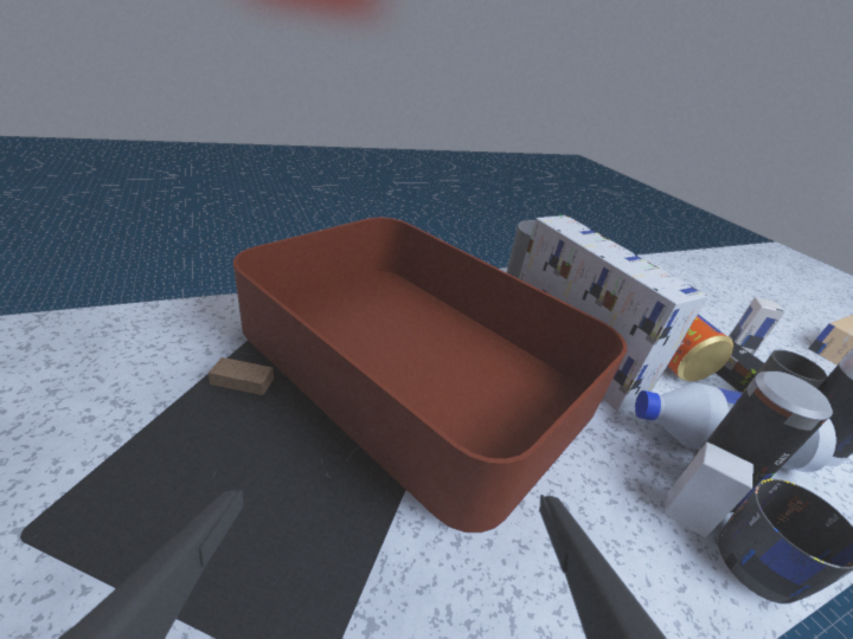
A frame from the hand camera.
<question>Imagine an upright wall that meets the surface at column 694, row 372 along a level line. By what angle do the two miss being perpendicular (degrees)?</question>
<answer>90</answer>
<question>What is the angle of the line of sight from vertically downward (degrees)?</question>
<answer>56</answer>
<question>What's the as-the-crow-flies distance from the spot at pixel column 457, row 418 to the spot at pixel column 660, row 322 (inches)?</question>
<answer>9</answer>
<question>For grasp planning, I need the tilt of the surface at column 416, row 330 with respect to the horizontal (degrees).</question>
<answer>0</answer>
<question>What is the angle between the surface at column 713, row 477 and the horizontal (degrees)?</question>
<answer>89</answer>
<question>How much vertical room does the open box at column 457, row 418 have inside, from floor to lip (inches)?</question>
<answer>3</answer>
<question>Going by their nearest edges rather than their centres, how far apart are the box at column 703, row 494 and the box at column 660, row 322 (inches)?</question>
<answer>4</answer>
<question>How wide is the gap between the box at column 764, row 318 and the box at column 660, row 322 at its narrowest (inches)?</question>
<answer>8</answer>
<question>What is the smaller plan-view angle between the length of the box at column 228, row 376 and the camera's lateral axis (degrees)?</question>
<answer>8</answer>
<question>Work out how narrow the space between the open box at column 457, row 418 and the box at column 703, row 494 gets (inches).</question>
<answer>4</answer>
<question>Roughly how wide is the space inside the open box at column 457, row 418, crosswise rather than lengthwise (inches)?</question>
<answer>10</answer>
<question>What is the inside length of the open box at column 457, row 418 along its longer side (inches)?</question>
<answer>15</answer>
